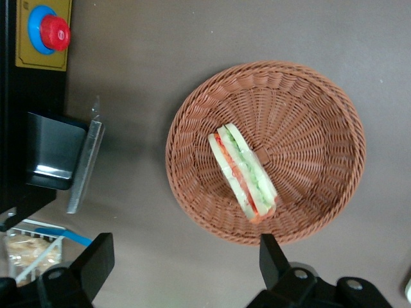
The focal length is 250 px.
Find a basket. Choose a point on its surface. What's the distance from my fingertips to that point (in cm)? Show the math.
Where the fingertips would meet: pixel (188, 236), depth ≈ 16.3 cm
Basket: pixel (308, 115), depth ≈ 38.4 cm
Forward = object depth − fingertip depth = 38.4 − 16.3 = 22.1 cm
Right of the fingertips ≈ 16.9 cm
Down from the fingertips ≈ -11.7 cm
Straight-line distance = √(forward² + right² + down²) = √(22.1² + 16.9² + (-11.7)²) = 30.2 cm
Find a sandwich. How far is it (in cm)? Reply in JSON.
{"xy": [243, 172], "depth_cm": 34.2}
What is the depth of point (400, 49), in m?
0.36
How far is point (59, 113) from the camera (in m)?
0.41
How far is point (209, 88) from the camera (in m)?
0.34
